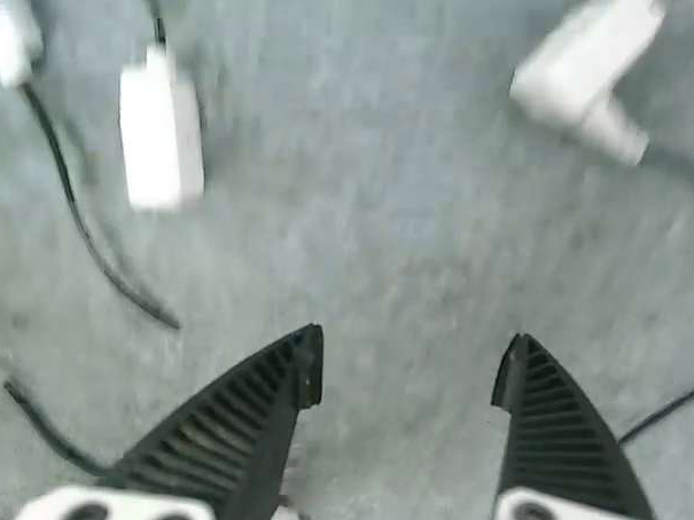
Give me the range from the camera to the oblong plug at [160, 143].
About 19.8 centimetres.

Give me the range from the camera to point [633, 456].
About 27.1 centimetres.

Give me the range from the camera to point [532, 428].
About 9.6 centimetres.

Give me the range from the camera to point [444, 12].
About 21.4 centimetres.

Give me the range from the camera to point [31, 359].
About 25.1 centimetres.

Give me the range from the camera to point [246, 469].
About 8.7 centimetres.

